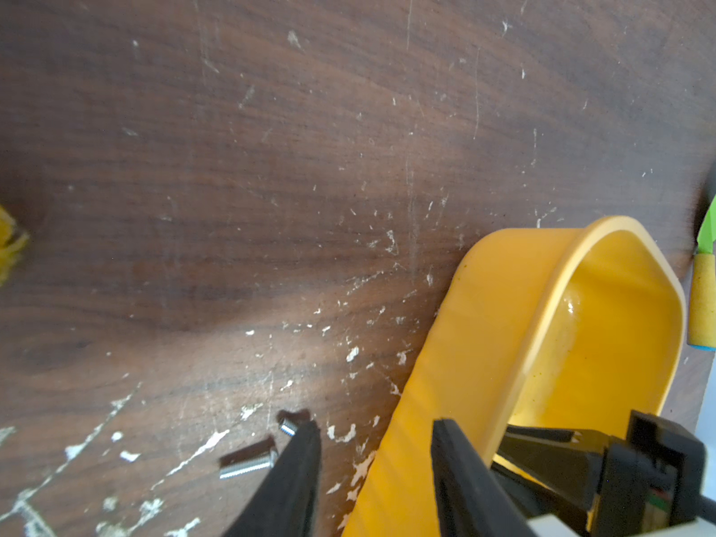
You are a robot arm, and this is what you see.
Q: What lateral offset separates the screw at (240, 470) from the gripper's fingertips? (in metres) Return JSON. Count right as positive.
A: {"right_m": -0.058}
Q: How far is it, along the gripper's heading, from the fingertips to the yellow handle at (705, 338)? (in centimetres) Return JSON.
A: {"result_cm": 20.4}
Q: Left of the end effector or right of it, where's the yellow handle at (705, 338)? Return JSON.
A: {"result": "right"}
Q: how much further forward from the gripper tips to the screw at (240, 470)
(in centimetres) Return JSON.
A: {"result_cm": 1.8}
